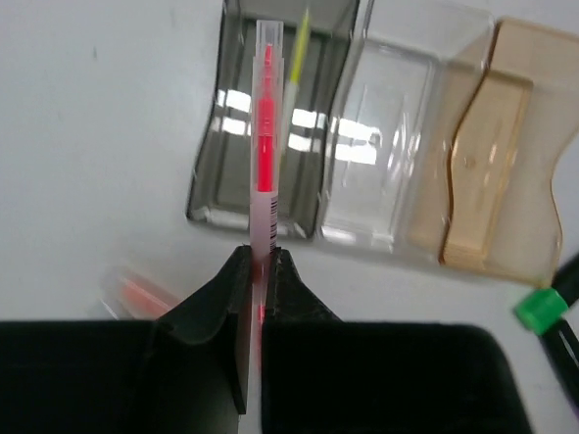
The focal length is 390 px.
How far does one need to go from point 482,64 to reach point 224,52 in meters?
0.203

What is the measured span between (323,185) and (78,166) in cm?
18.9

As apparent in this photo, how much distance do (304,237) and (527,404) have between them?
0.241 m

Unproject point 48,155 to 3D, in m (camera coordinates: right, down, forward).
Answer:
(-0.183, -0.047, 0.284)

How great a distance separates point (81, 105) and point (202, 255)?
0.146 metres

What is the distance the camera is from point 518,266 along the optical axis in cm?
32.3

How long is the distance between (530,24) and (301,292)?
1.082 feet

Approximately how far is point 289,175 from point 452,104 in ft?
0.466

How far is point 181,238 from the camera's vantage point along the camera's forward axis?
0.298 metres

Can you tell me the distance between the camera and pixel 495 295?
1.059 ft

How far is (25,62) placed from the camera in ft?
0.910

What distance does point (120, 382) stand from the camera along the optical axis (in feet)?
0.105

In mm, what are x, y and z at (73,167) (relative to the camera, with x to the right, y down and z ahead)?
(-165, -38, 287)

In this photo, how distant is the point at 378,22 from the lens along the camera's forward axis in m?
0.298

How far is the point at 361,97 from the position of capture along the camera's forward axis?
0.988 feet

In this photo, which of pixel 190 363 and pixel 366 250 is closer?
pixel 190 363

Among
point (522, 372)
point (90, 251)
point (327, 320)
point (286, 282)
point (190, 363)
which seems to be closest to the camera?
point (190, 363)

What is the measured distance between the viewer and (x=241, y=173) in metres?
0.298

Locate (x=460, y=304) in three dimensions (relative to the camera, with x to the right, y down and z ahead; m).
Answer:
(0.142, 0.072, 0.321)

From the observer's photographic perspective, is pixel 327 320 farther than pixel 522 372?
No

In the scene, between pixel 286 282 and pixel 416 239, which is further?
pixel 416 239

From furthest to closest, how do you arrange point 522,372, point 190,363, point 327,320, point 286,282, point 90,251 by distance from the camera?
point 522,372 > point 90,251 > point 286,282 > point 327,320 > point 190,363

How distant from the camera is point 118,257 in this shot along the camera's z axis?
295 mm
